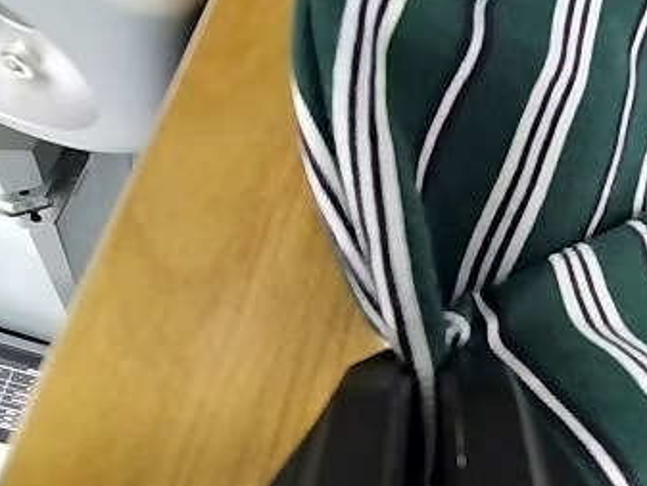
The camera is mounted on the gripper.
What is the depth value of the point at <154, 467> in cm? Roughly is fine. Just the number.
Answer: 11
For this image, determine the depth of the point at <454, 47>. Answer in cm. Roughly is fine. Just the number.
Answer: 13
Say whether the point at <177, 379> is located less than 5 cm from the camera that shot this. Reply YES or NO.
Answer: NO
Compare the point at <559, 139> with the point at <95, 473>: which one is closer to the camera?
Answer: point at <95, 473>
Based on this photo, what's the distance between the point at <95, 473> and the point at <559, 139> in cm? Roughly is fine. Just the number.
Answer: 12
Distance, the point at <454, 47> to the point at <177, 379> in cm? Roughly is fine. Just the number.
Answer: 9
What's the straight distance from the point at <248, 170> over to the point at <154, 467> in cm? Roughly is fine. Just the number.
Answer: 6
